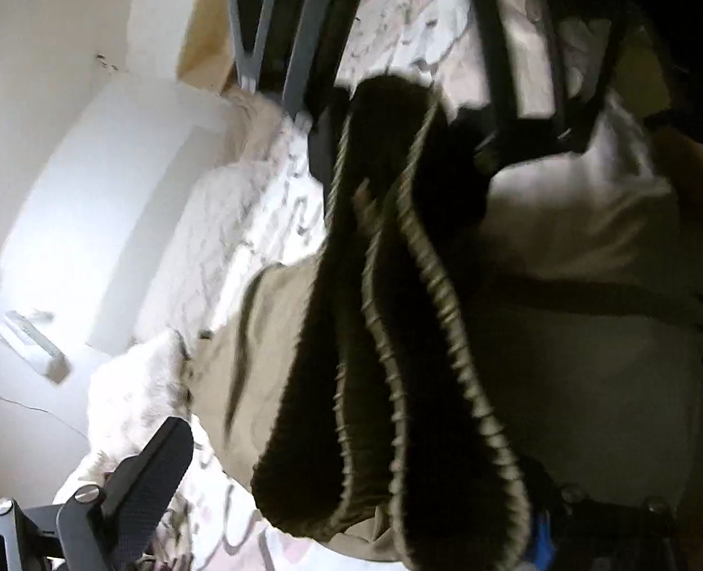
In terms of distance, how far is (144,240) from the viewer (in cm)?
125.9

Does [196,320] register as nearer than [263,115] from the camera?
Yes

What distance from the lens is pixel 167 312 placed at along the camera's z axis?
900 millimetres

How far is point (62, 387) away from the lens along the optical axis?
958 millimetres

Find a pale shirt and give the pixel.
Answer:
[588, 344]

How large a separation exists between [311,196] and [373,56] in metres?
0.305

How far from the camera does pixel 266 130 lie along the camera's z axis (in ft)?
3.829

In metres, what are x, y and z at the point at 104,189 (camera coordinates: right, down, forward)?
(-1.061, -0.450, 1.179)

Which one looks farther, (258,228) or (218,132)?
(218,132)

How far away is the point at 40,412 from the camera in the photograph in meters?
0.875

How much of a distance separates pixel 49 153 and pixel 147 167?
521 millimetres

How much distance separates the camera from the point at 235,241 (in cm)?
93.6

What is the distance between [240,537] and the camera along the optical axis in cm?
24.7

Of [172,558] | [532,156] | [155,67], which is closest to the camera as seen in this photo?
[532,156]

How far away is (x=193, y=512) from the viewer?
1.392 feet

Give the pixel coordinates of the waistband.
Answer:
(418, 367)

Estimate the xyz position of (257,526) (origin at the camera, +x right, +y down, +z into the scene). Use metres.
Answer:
(-0.076, 0.201, 0.229)

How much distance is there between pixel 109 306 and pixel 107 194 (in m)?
0.495

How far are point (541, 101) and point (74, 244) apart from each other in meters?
1.552
